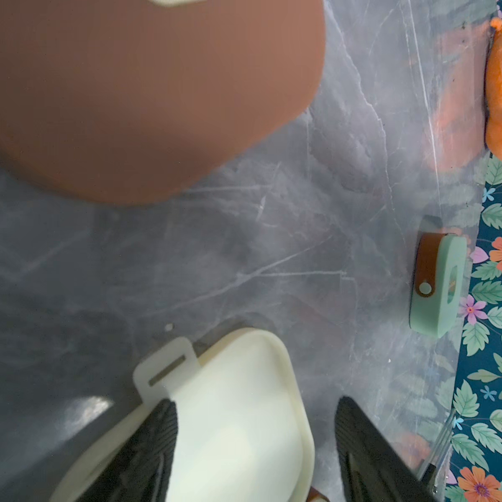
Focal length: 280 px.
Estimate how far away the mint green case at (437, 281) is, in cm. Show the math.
True size ≈ 10.1 cm
Opposite edges: (430, 335), (444, 236)
Size in pixels = √((444 - 430)² + (335 - 236)²) = 100 px
Distance from the camera = focal length · true size / size in pixels = 280 · 10.1 / 100 = 28.3 cm
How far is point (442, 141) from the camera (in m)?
0.315
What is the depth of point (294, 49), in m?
0.089
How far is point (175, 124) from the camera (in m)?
0.065
